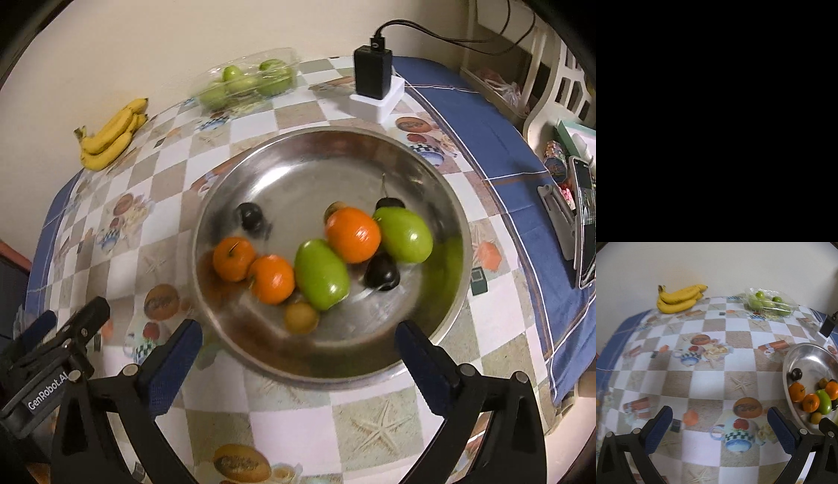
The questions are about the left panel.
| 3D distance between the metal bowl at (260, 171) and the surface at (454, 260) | 19.9 centimeters |
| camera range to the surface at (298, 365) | 14.5 centimeters |
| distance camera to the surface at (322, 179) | 22.2 centimeters |
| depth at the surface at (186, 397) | 16.3 centimeters |
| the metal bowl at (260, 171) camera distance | 22.3 centimeters |
